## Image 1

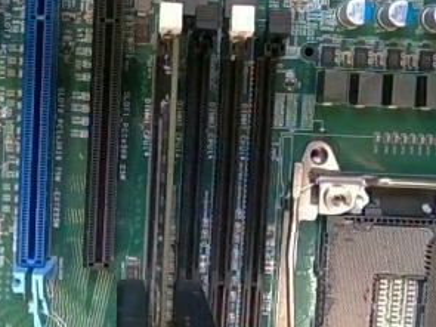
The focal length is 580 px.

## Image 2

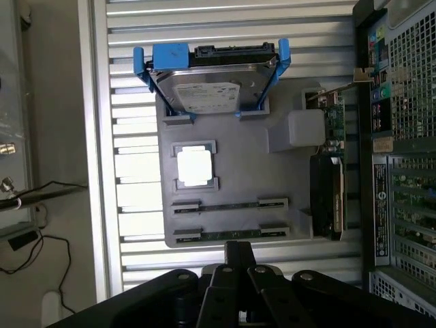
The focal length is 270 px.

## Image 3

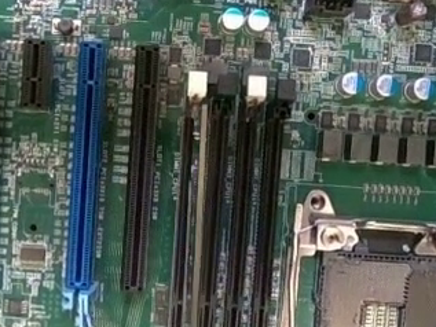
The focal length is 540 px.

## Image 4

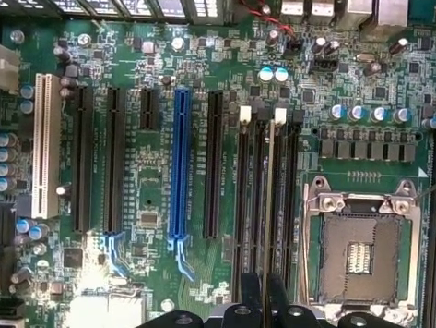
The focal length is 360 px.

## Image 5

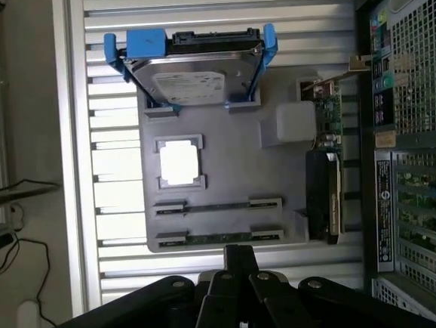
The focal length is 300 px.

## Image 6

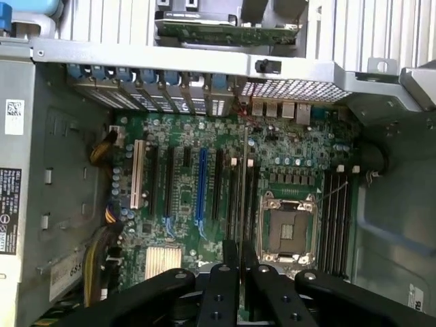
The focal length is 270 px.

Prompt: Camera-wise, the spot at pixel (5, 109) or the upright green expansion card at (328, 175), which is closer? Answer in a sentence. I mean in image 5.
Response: That would be the upright green expansion card at (328, 175).

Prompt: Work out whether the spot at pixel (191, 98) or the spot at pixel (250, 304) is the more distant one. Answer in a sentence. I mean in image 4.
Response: The spot at pixel (191, 98) is the farther one.

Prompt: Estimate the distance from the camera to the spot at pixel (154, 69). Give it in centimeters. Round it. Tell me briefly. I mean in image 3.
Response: About 20 centimeters.

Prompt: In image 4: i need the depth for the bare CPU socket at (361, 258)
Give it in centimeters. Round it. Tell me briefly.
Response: 23 centimeters or so.

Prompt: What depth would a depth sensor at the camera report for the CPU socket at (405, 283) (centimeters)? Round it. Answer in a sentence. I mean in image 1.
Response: I'd say 20 centimeters.

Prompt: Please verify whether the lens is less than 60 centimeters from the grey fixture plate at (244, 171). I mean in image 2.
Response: Yes

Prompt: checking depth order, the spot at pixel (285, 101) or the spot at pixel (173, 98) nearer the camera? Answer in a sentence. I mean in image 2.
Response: That would be the spot at pixel (173, 98).

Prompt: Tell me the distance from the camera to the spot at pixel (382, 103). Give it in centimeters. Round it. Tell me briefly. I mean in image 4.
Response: Roughly 23 centimeters from the viewpoint.

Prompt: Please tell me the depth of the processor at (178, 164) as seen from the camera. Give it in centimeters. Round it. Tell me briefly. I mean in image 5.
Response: Roughly 34 centimeters.

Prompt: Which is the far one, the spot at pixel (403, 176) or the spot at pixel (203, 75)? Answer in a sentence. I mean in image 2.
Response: I'd go with the spot at pixel (403, 176).

